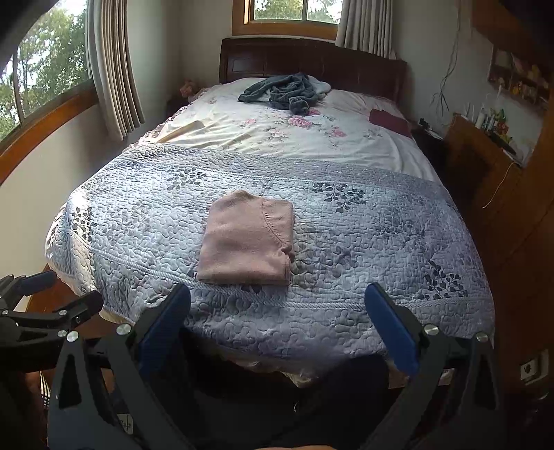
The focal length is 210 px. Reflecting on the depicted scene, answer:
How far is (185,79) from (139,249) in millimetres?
2236

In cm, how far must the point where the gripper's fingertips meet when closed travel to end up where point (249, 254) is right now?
36.3

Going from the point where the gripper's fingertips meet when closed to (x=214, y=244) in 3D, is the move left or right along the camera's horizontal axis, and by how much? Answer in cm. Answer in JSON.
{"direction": "left", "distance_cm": 14.8}

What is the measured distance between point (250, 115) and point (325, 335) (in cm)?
124.9

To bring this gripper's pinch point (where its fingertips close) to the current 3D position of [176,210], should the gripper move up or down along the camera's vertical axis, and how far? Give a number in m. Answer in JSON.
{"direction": "up", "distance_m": 0.088}

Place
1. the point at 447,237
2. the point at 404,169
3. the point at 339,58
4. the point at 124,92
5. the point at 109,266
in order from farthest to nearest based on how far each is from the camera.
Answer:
the point at 339,58 → the point at 124,92 → the point at 404,169 → the point at 447,237 → the point at 109,266

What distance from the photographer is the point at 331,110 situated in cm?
132.5

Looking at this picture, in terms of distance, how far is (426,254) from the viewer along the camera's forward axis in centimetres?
52.3

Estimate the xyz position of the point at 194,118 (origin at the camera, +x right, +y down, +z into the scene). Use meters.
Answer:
(-0.517, -0.673, 1.133)

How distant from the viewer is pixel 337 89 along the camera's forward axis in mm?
1602

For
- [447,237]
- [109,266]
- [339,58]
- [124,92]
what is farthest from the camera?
[339,58]

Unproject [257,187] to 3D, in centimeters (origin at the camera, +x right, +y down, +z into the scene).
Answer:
(-7.3, -14.2, 75.8)

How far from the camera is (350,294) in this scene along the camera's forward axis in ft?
1.502

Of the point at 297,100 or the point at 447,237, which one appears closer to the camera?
the point at 447,237

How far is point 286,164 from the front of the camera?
2.875 ft

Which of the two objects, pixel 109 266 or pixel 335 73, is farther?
pixel 335 73

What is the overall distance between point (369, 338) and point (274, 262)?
280mm

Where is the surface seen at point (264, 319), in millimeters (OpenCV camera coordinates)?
(-28, 201, 431)

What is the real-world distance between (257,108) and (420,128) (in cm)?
156.4

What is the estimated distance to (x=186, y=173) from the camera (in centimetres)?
77.2

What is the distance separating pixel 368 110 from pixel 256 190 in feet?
4.175

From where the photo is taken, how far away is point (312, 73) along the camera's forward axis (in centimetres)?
156.2

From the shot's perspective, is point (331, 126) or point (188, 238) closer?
point (188, 238)

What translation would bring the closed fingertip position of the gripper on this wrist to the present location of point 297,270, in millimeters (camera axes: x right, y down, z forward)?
(48, 70, 384)

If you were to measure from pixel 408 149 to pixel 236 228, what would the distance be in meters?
1.146

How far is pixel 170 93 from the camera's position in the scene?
1.716 m

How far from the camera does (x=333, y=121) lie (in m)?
1.196
